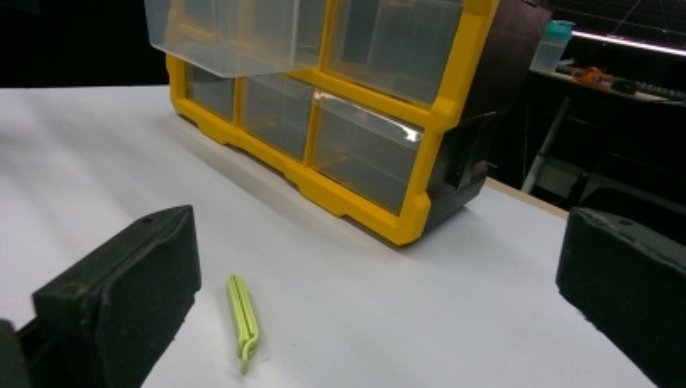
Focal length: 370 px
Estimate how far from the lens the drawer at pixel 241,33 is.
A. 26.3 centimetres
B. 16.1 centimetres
A
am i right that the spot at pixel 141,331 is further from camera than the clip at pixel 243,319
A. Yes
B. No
B
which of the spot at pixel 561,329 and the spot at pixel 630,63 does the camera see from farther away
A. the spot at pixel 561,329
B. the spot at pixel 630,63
B
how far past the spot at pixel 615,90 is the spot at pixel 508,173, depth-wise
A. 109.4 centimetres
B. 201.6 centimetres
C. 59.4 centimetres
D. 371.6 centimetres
C
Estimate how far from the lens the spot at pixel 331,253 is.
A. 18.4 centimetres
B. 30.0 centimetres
B
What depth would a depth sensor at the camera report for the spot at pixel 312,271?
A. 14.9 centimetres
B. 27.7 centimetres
B
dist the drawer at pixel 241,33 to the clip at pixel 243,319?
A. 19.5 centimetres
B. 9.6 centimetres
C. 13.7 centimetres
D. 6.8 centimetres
A
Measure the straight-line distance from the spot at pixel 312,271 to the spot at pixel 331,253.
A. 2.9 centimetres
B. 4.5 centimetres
A
